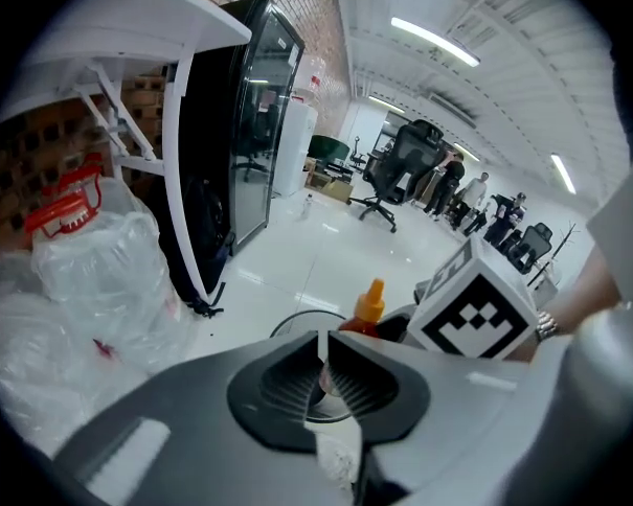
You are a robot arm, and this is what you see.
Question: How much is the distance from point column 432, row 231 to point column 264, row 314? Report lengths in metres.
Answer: 2.922 m

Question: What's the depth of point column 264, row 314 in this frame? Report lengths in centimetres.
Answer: 56.6 cm

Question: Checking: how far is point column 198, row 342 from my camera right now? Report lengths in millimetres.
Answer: 408 mm

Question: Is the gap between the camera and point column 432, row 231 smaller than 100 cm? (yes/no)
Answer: no

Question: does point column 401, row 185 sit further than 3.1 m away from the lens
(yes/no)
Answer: no

